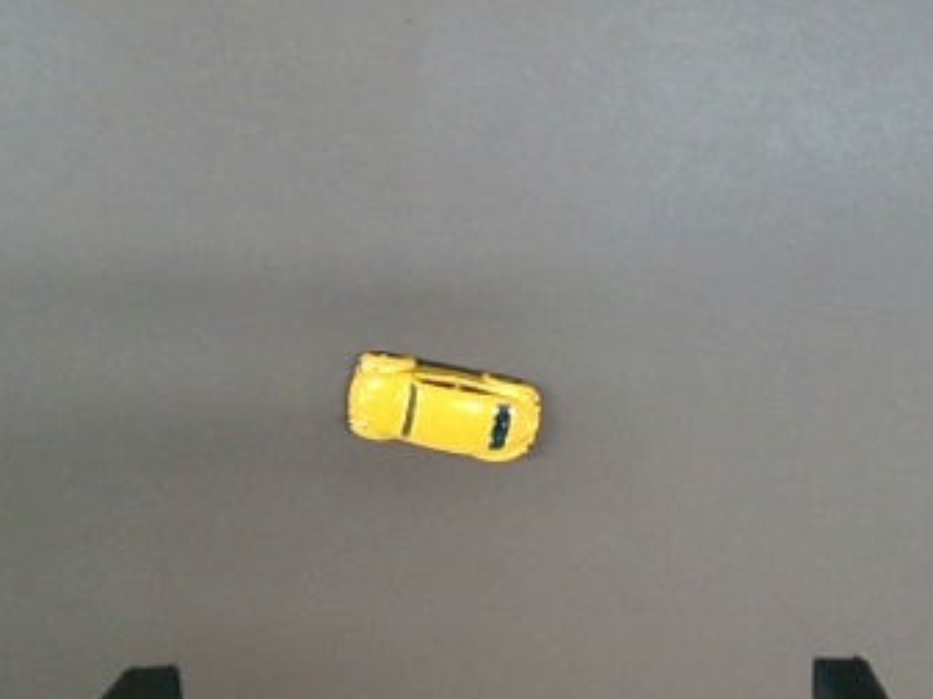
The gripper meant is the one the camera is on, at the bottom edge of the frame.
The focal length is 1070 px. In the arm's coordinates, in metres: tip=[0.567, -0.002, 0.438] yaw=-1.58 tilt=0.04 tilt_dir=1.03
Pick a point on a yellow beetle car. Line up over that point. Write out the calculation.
Yellow beetle car: at (415, 401)
Spot straight below the gripper: (574, 320)
Error right in the picture ≈ -0.085 m
Error up in the picture ≈ -0.039 m
Picture right, in the arm's axes = (cos(yaw), sin(yaw)) = (cos(-1.58), sin(-1.58)) = (-0.009, -1.000)
Picture up, in the arm's axes = (-sin(yaw), cos(yaw)) = (1.000, -0.009)
Move = error right · picture right + error up · picture up = -0.085 · (-0.009, -1.000) + (-0.039) · (1.000, -0.009) = (-0.038, 0.085) m
Goal = tip + move = (0.567, -0.002) + (-0.038, 0.085) = (0.529, 0.083) m
Distance to move = √((-0.038)² + 0.085²) = 0.093 m
Lined up to begin with (within 0.02 m)? 0.093 ≥ 0.02, so no
